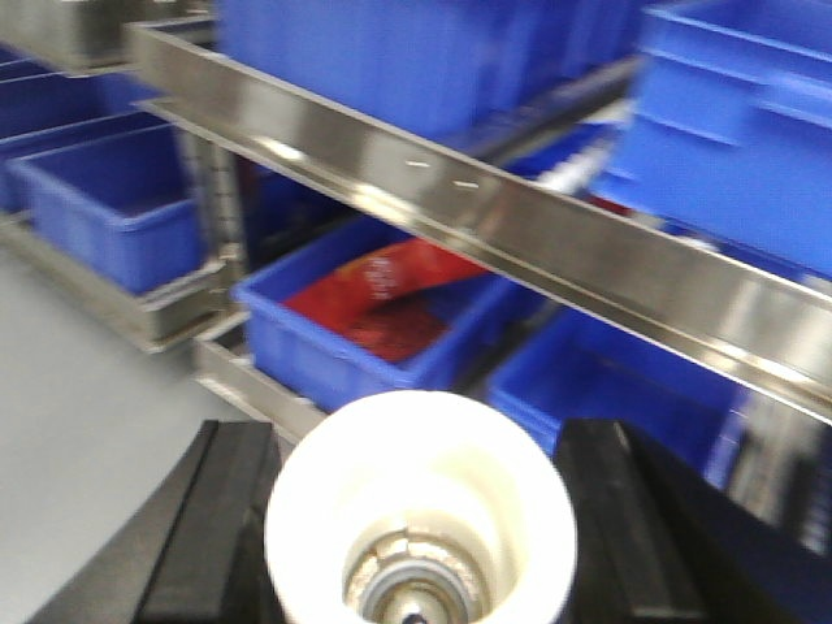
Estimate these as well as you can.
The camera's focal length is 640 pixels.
the blue plastic bin near x=117, y=194 span across: 14 inches
more distant of the steel shelf rail near x=758, y=328 / the blue plastic bin near x=117, y=194: the blue plastic bin
camera range to the blue plastic box near x=723, y=155: 20 inches
